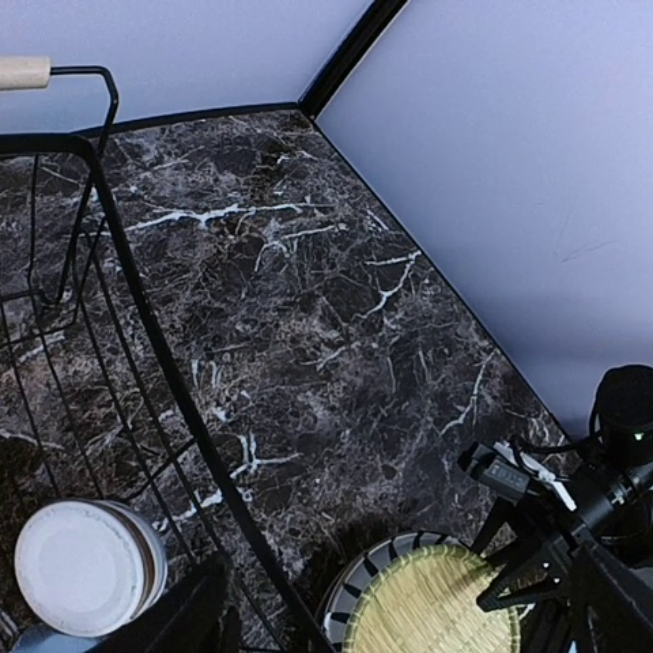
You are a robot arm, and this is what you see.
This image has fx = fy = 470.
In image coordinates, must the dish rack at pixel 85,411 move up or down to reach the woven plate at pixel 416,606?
Down.
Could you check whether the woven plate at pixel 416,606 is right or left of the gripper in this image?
Right.
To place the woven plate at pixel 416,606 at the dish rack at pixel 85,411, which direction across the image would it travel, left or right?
Left.
